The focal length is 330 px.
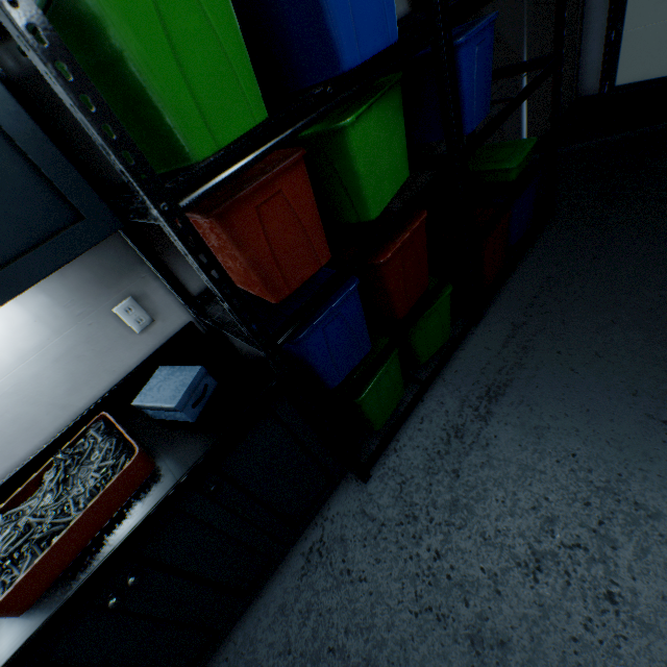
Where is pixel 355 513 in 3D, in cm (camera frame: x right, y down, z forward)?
(11, 85, 158)

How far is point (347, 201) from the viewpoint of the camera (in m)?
1.29

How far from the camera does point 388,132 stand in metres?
1.26

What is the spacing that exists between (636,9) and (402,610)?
5206 mm

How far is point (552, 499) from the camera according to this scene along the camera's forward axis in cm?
133

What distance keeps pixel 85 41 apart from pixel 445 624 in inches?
77.3

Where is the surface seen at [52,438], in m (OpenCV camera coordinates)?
(-1.02, 0.38, 1.21)

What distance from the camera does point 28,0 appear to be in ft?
1.72

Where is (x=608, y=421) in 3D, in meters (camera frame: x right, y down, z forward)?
(1.19, 0.38, 1.45)

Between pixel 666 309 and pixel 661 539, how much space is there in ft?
3.80

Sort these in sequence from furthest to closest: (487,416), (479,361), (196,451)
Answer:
(479,361) → (487,416) → (196,451)

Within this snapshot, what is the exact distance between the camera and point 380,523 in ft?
4.93

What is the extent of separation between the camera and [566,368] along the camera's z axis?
1682 millimetres

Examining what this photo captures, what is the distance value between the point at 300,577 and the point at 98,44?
1883 mm

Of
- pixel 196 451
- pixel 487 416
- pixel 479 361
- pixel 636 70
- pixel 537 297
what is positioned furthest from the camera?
pixel 636 70

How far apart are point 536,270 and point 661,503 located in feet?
4.80

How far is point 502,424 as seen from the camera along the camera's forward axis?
1.61 m

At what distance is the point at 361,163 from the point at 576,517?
5.03 feet

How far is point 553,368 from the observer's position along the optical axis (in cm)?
171

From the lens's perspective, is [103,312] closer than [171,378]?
No

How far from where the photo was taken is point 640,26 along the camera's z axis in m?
3.20

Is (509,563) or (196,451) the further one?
(509,563)

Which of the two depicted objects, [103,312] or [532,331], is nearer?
[103,312]
